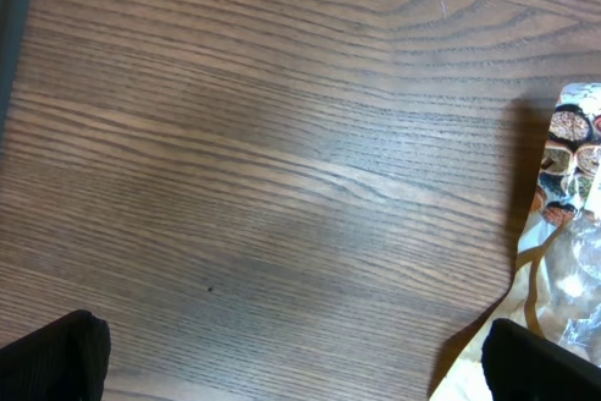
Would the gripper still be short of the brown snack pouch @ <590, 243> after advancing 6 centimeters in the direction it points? Yes
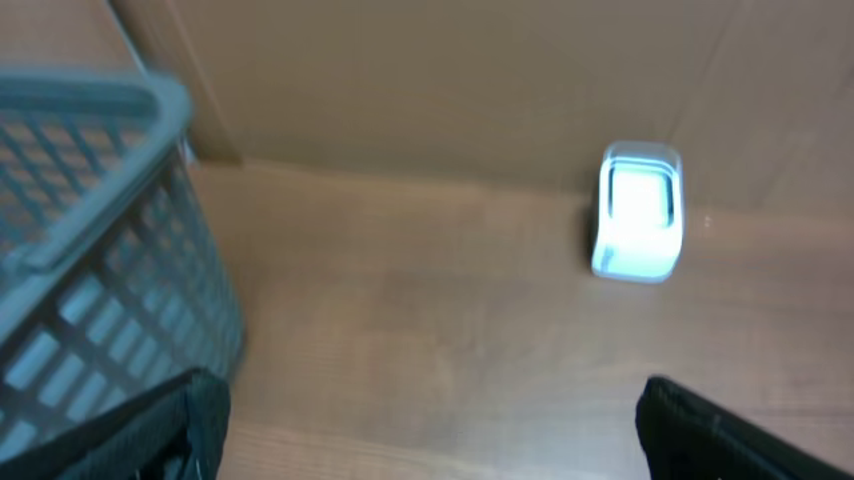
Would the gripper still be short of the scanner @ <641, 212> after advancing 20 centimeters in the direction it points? Yes
